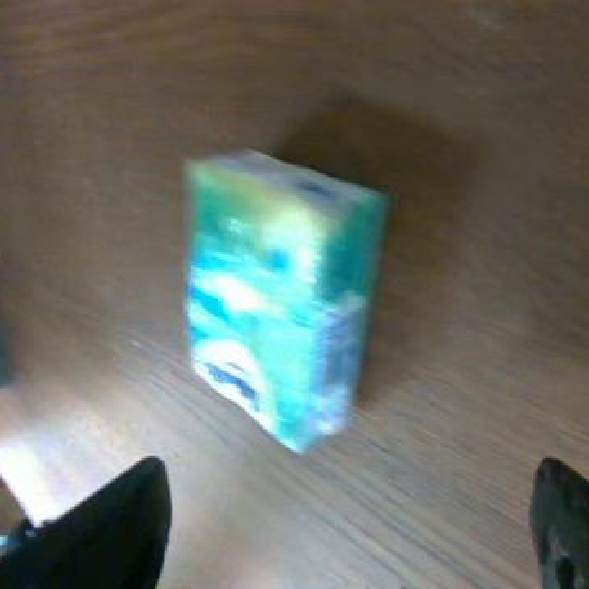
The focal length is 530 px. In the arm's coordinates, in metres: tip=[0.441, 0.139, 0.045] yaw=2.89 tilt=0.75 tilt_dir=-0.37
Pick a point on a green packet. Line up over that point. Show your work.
Green packet: at (288, 223)
Spot straight below the gripper: (489, 381)
Offset right in the picture ≈ -0.039 m
Offset up in the picture ≈ 0.039 m
Picture right, in the arm's axes = (cos(yaw), sin(yaw)) = (cos(2.89), sin(2.89)) = (-0.969, 0.249)
Picture up, in the arm's axes = (-sin(yaw), cos(yaw)) = (-0.249, -0.969)
Move = offset right · picture right + offset up · picture up = -0.039 · (-0.969, 0.249) + 0.039 · (-0.249, -0.969) = (0.028, -0.048) m
Goal = tip + move = (0.441, 0.139) + (0.028, -0.048) = (0.469, 0.091) m
Length of the move = √(0.028² + (-0.048)²) = 0.056 m
Lined up already (within 0.02 m)? 0.056 ≥ 0.02, so no
